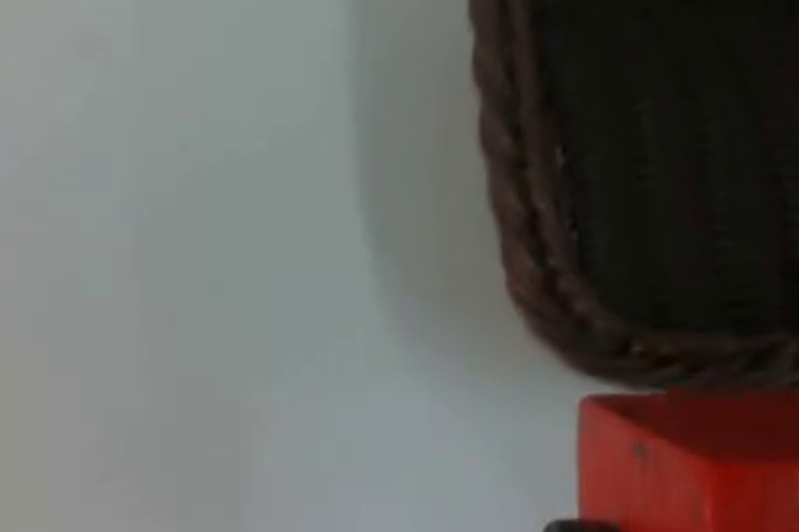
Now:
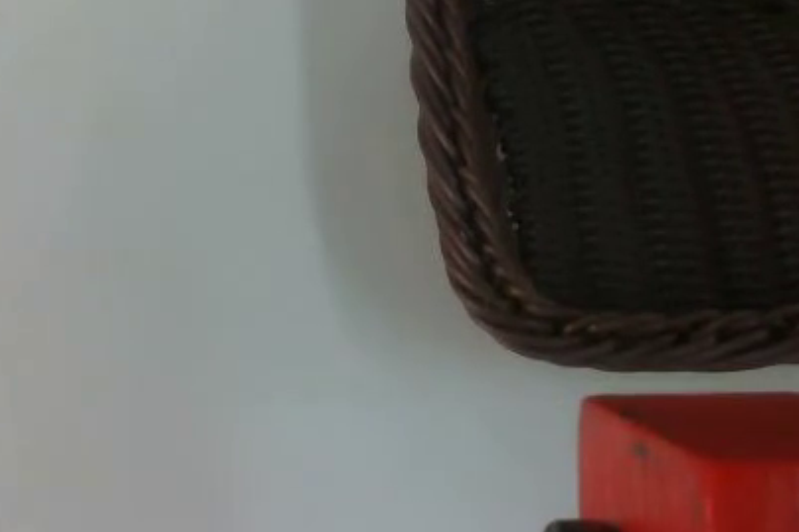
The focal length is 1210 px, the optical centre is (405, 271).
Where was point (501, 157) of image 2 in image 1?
[561, 160]
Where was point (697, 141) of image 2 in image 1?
[767, 145]
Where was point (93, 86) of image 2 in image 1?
[132, 68]
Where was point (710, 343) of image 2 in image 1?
[785, 369]
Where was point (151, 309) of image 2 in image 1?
[186, 307]
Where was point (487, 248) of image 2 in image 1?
[550, 259]
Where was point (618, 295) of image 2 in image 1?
[680, 308]
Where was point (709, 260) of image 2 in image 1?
[777, 273]
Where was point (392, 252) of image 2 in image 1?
[441, 253]
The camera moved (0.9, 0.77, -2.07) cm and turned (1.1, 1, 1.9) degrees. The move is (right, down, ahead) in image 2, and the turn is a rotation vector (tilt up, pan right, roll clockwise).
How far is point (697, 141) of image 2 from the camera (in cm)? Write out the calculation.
Same point in image 1: (767, 145)
Lens distortion: small
Without the rotation = (767, 145) rotated by (-1.1, -1, -1.9) degrees = (739, 158)
Disparity in x = 739 - 697 = 42 px
Pixels from centre = 739 - 405 = 334 px
Depth = (focal length * move right - pixels from centre * move ahead) / disparity = (1210 * 0.9 - 334 * (-2.07)) / 42 = (1089 - (-691.38)) / 42 = 1780.38 / 42 = 42.4 cm
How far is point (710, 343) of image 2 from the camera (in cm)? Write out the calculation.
Same point in image 1: (785, 369)
Lens distortion: small
Without the rotation = (785, 369) rotated by (-1.1, -1, -1.9) degrees = (766, 380)
Disparity in x = 766 - 710 = 56 px
Pixels from centre = 766 - 405 = 361 px
Depth = (focal length * move right - pixels from centre * move ahead) / disparity = (1210 * 0.9 - 361 * (-2.07)) / 56 = (1089 - (-747.27)) / 56 = 1836.27 / 56 = 32.8 cm
